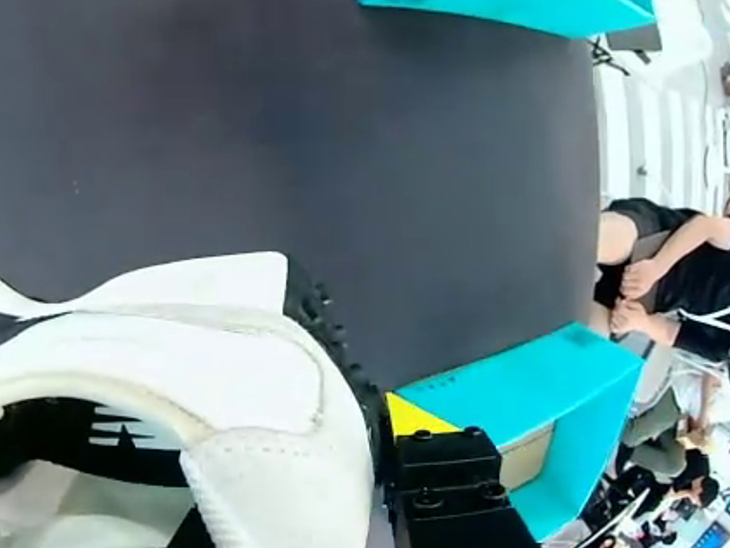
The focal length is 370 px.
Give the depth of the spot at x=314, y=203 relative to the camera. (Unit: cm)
32.1
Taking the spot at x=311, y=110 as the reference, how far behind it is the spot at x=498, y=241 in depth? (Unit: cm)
10.2
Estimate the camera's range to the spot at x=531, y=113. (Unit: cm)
36.3
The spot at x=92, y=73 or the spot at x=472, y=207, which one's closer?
spot at x=92, y=73
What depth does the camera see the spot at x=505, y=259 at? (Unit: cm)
40.6
